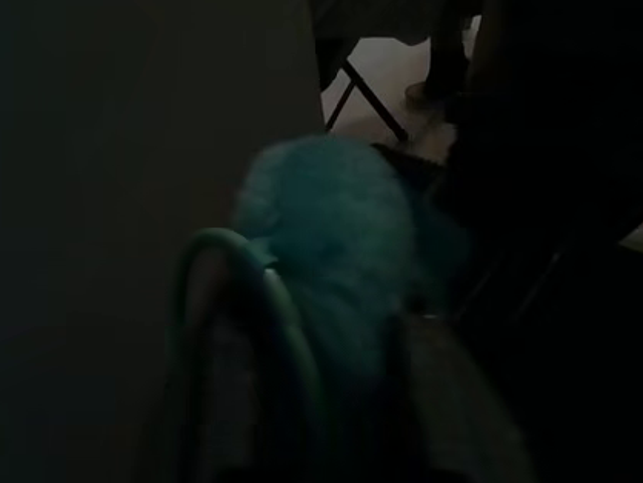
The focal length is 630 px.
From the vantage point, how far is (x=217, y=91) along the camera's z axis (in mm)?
391

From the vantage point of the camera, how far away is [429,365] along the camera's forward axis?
3.24 inches

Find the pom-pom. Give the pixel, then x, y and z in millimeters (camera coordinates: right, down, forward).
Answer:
[333, 226], at (2, -2, 89)

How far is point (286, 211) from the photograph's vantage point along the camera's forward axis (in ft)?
0.295

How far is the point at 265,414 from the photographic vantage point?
7.7cm

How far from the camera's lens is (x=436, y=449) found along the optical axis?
7.3 cm

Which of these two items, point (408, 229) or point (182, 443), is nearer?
point (182, 443)

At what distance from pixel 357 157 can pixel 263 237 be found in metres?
0.023

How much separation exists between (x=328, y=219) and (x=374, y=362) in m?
0.021

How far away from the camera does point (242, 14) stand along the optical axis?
38.5 cm

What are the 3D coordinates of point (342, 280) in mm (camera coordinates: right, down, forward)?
(3, 5, 85)

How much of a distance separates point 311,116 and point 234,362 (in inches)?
16.66

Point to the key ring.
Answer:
[237, 274]

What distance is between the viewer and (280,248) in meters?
0.086

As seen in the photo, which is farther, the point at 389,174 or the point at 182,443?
the point at 389,174

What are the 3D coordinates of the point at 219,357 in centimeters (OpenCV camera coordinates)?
(-1.2, 1.4, 7.7)

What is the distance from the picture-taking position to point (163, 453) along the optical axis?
71 millimetres

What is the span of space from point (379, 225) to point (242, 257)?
0.021 meters
